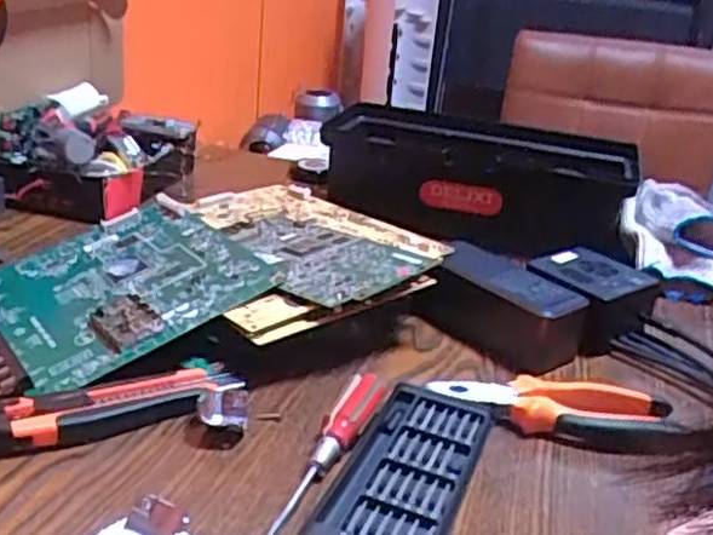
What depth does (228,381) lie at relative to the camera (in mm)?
514

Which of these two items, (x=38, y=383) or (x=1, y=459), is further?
(x=38, y=383)

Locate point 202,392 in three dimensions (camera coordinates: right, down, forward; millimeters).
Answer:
(-94, 77, 485)

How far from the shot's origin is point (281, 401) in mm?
512

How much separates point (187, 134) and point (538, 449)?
1.805 feet

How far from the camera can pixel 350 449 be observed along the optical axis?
0.47m

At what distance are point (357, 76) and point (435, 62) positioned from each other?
0.21 meters

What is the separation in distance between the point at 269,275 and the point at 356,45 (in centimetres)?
113.0

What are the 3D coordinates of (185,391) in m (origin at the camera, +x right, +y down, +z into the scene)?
(-0.106, 0.077, 0.494)

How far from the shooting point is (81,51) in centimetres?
99.8

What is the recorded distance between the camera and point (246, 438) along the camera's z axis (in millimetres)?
475

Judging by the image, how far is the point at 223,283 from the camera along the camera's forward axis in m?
0.56

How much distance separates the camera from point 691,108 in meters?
1.32

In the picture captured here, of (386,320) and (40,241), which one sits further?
(40,241)

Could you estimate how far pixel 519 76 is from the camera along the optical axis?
4.424 ft

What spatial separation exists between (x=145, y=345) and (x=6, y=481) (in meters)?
0.12

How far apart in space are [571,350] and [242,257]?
25.2 centimetres

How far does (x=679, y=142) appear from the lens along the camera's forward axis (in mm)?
1338

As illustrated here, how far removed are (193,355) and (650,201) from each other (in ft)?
1.46

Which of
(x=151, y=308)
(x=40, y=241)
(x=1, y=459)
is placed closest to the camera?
(x=1, y=459)

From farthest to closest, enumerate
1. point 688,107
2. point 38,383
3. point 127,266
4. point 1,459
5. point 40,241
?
point 688,107 → point 40,241 → point 127,266 → point 38,383 → point 1,459

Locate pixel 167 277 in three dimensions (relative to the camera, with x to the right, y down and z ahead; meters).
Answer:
(-0.139, 0.008, 0.583)
